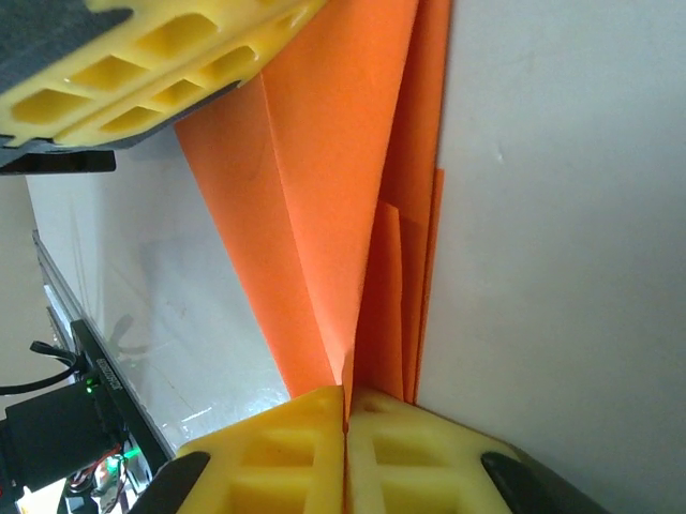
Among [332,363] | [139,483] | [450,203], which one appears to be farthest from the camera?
[139,483]

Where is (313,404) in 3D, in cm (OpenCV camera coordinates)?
(-0.5, 2.8, 8.1)

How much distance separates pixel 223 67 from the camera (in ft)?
0.25

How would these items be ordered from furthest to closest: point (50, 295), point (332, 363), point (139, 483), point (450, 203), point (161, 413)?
1. point (50, 295)
2. point (139, 483)
3. point (161, 413)
4. point (332, 363)
5. point (450, 203)

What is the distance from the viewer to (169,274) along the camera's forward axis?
0.561 feet

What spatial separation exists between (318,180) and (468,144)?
0.103ft

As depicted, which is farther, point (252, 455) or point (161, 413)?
point (161, 413)

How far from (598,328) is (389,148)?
0.131 ft

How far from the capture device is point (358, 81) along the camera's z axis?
0.07 metres

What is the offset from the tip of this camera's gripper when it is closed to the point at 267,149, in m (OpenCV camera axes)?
(-0.018, -0.058, 0.003)

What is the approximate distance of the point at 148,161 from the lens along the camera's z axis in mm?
161

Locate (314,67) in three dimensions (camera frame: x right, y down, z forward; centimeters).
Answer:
(-0.5, -3.4, 7.4)

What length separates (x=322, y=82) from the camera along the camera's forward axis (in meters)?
0.07

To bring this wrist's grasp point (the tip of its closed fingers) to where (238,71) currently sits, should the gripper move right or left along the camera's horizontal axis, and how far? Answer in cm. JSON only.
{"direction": "left", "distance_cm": 2.1}

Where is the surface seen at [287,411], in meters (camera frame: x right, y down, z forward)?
(-0.010, 0.029, 0.078)

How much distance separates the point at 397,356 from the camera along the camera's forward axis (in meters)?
0.08

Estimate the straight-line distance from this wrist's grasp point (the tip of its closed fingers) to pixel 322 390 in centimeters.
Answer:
1.1

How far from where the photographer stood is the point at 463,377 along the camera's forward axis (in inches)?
2.79

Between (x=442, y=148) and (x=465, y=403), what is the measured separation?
4.3 cm

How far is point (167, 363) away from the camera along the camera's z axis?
0.20 meters

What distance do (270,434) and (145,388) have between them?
21.6 cm

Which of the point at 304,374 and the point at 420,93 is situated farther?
the point at 304,374

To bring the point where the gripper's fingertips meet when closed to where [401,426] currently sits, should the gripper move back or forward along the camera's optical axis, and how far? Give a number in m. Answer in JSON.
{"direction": "back", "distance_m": 0.022}

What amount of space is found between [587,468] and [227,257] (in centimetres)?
10.2

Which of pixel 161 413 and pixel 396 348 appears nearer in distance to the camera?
pixel 396 348

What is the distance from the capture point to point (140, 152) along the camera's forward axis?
16.5 centimetres

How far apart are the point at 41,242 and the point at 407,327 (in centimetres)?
55.6
